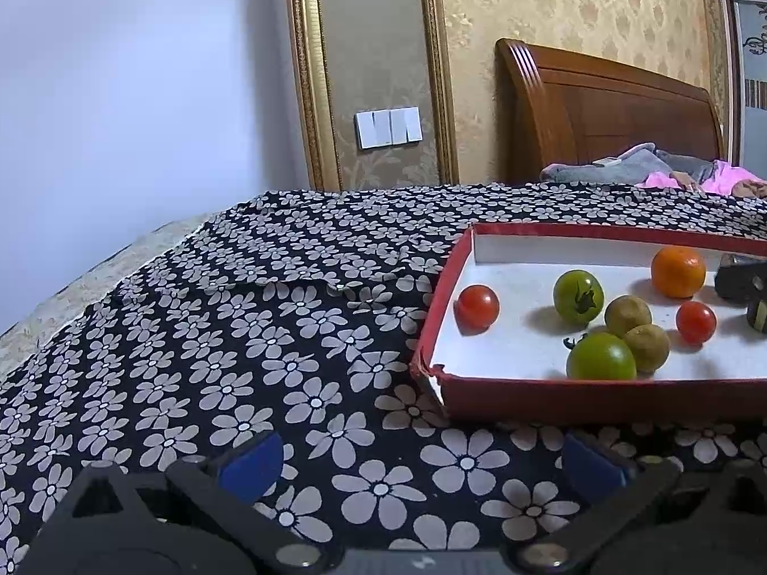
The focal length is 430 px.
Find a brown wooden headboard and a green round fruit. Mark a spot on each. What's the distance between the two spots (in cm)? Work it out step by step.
Brown wooden headboard: pixel (582, 109), depth ≈ 120.4 cm
Green round fruit: pixel (576, 293), depth ≈ 24.3 cm
Difference across the image ≈ 84.5 cm
Depth difference = 120.4 − 24.3 = 96.1 cm
Distance = √(difference across the image² + depth difference²) = √(84.5² + 96.1²) = 128.0 cm
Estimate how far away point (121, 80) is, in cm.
59.0
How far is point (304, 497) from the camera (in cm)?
15.5
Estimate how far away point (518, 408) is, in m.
0.182
